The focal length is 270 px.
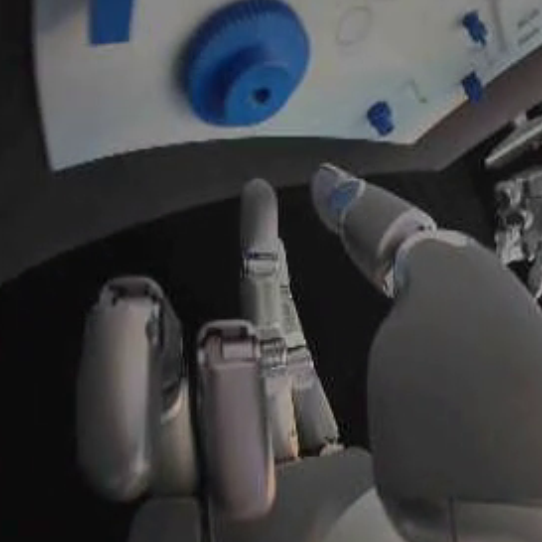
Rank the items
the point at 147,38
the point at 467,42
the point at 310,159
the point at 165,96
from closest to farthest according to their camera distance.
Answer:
the point at 147,38 → the point at 165,96 → the point at 467,42 → the point at 310,159

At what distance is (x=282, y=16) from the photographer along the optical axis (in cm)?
9.5

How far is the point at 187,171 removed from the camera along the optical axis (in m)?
0.19

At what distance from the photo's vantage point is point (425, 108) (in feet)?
0.80

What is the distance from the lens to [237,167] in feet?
0.73

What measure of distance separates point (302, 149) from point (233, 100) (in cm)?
14.3

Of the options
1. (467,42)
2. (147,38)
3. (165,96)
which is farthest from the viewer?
(467,42)

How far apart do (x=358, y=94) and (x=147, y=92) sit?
0.15 m

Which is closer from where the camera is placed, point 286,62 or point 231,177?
point 286,62

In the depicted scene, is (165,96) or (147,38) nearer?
(147,38)

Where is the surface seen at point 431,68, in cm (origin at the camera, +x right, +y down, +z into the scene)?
(12.4, -14.2, 17.5)

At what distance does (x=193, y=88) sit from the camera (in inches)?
4.27

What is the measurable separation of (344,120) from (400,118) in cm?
8.4

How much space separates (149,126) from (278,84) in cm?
6.6

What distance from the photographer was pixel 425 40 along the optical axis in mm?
142

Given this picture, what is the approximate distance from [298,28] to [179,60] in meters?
0.05

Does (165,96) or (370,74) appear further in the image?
(370,74)

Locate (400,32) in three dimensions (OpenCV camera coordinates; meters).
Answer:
(0.071, -0.122, 0.130)

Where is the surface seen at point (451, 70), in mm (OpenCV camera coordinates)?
(155, -156, 185)

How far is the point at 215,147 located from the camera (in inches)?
7.30

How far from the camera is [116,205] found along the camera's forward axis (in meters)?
0.18

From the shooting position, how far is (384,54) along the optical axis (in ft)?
0.48

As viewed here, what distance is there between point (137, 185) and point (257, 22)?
12.0 cm
